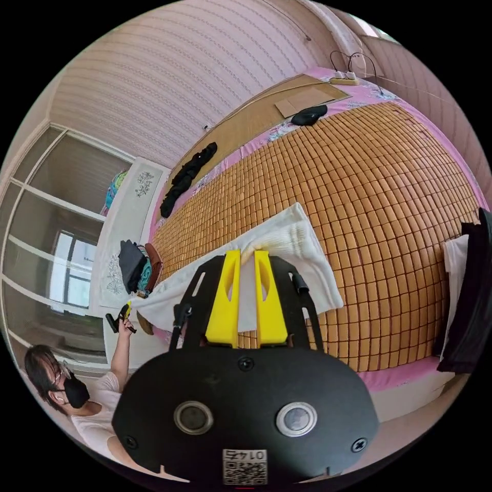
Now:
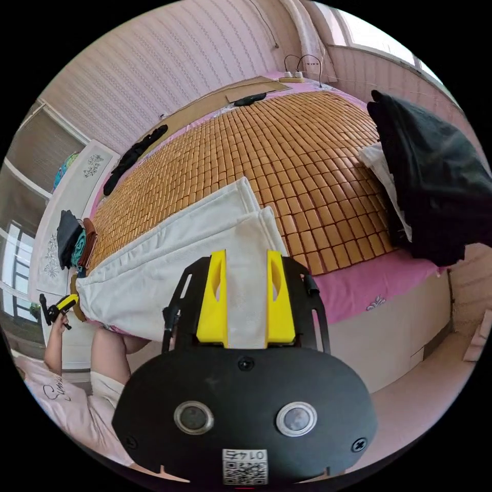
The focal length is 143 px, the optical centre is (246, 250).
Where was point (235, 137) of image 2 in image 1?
[310, 186]
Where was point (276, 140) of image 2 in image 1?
[361, 203]
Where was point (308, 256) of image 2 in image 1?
[370, 357]
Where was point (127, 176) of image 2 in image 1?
[184, 201]
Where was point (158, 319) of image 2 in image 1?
hidden
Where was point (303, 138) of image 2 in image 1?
[391, 204]
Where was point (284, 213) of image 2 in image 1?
[363, 318]
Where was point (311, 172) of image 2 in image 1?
[396, 270]
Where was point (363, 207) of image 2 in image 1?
[427, 316]
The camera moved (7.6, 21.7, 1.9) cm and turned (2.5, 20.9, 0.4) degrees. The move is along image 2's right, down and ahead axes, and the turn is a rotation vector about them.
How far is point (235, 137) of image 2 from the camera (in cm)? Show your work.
In image 1: (310, 186)
Lens distortion: too large to triangulate
Depth ≈ 40.0 cm
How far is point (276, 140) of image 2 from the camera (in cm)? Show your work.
In image 1: (361, 203)
Lens distortion: too large to triangulate
Depth ≈ 33.8 cm
